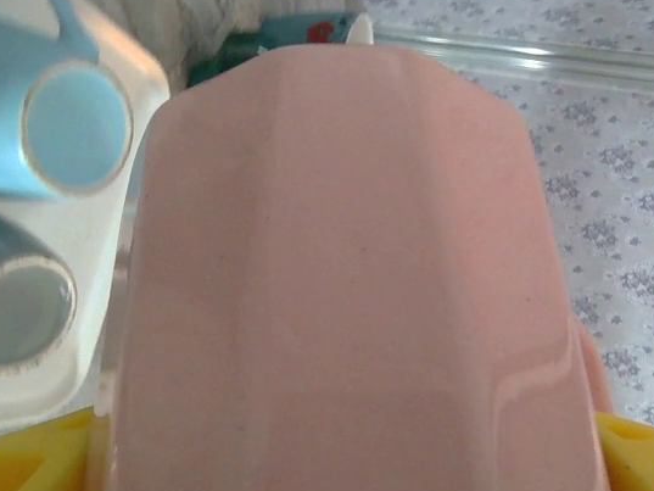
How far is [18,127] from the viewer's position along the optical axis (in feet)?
0.60

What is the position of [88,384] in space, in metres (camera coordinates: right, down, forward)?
(-0.193, 0.112, 0.389)

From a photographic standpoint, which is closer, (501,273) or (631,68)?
(501,273)

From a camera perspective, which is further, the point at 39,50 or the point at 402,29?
the point at 402,29

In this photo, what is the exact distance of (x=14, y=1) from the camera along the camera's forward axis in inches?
10.58

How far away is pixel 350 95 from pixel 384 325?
0.03m

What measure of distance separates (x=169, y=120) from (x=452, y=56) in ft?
2.59

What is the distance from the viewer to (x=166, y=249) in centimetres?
6.3

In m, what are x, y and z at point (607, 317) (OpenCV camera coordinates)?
(0.401, 0.103, 0.661)

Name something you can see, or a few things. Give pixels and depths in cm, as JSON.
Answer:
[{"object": "grey mug", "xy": [5, 306], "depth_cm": 19.4}, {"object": "light blue mug", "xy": [54, 110], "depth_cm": 19.3}]

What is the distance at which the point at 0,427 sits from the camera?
12.54 inches

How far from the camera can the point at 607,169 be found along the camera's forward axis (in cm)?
69.1

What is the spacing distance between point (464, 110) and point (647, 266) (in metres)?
0.73

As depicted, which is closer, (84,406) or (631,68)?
(84,406)

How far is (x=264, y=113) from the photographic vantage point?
6.6cm

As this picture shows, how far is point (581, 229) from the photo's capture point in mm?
689

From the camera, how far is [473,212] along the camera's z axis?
0.204 feet
